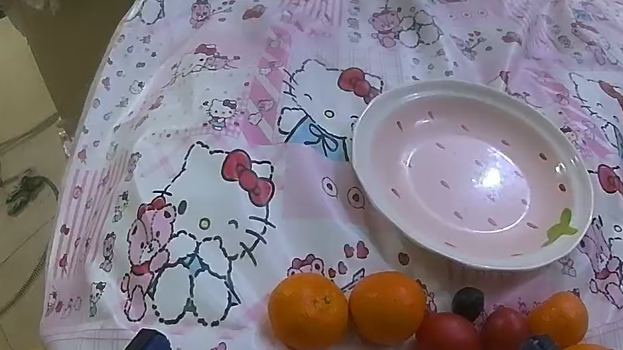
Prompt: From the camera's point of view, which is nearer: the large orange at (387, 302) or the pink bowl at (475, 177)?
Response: large orange

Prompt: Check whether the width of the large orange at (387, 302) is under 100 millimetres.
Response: yes

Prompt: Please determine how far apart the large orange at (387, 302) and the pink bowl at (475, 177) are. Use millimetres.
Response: 158

